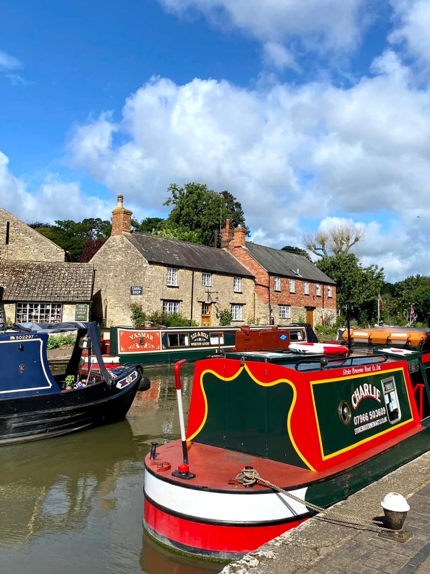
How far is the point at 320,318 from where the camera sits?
1589 inches

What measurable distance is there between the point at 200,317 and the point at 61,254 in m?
9.80

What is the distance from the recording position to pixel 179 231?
145ft

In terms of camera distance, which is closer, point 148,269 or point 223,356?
point 223,356

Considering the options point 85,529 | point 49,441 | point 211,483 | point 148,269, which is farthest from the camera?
point 148,269

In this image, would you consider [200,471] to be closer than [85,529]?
Yes

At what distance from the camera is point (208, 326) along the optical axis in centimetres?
2463

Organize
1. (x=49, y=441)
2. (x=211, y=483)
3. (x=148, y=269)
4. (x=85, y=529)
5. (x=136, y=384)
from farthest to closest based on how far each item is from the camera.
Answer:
(x=148, y=269) → (x=136, y=384) → (x=49, y=441) → (x=85, y=529) → (x=211, y=483)

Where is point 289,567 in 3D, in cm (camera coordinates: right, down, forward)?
(58, 218, 404)

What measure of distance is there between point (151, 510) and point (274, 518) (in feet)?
4.74

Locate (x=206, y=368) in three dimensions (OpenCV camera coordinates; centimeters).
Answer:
(-11, 105, 658)

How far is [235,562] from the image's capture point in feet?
13.6

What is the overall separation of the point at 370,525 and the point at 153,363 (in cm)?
1731

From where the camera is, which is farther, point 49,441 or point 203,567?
point 49,441

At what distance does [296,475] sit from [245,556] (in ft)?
4.22

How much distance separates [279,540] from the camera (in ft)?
14.8

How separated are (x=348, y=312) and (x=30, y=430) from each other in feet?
22.2

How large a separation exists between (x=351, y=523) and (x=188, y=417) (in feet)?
8.78

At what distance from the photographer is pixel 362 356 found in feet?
24.1

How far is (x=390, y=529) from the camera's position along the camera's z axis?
460cm

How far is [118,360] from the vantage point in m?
19.0

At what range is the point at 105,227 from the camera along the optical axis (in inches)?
2527

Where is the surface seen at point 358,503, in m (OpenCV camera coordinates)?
(1.48, 2.23, 5.33)
